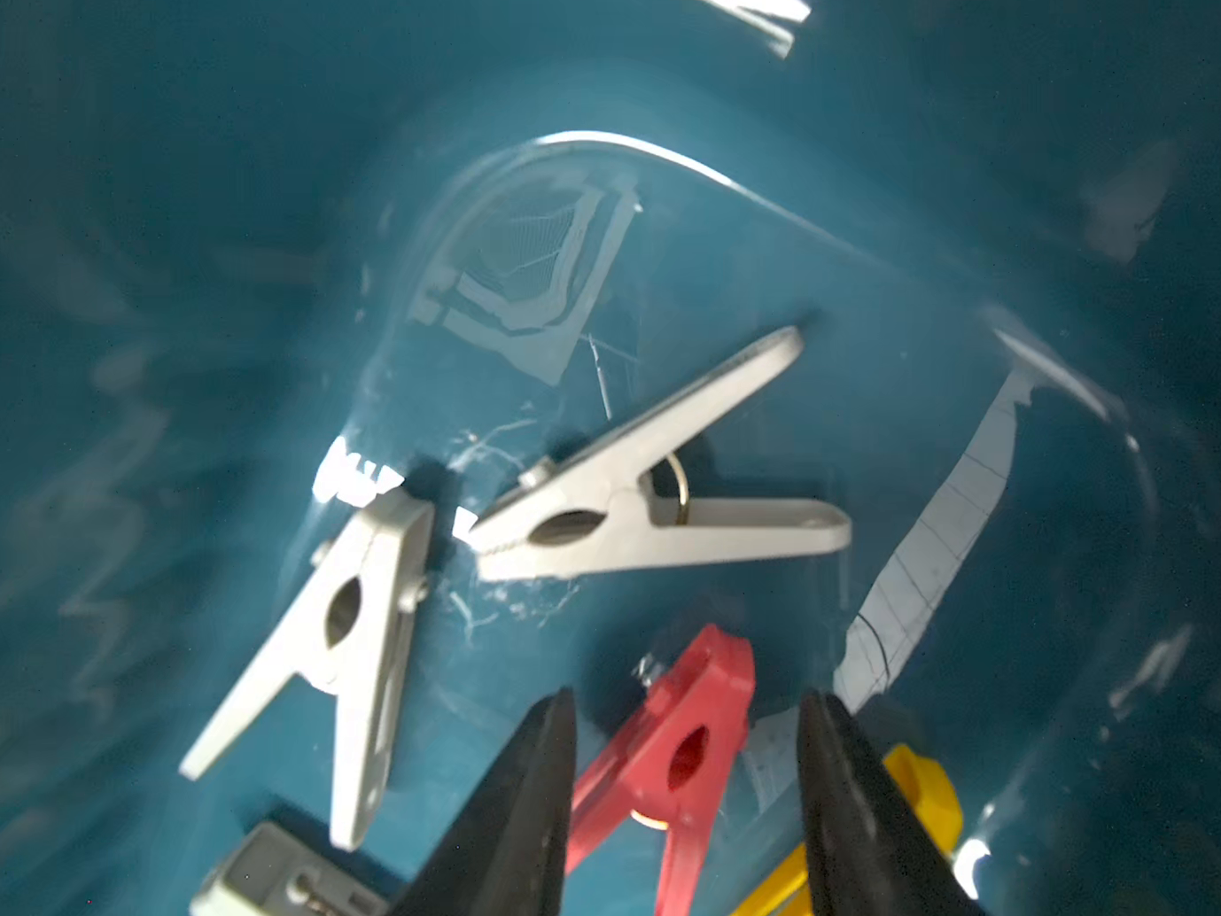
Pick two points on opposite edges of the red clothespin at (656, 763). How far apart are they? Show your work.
Real span ≈ 2.0 cm
Edge pixels: (606, 747), (725, 786)
Span in the image = √((725 - 606)² + (786 - 747)²) = 125 px
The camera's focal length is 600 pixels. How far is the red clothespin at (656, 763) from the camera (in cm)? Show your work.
Distance = focal length · real span / span in the image = 600 · 2.0 / 125 = 9.6 cm
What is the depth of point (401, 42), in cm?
7.0
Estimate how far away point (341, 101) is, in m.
0.072
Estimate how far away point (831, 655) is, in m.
0.102
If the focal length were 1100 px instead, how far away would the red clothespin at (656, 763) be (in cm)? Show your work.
Distance = focal length · real span / span in the image = 1100 · 2.0 / 125 = 17.6 cm
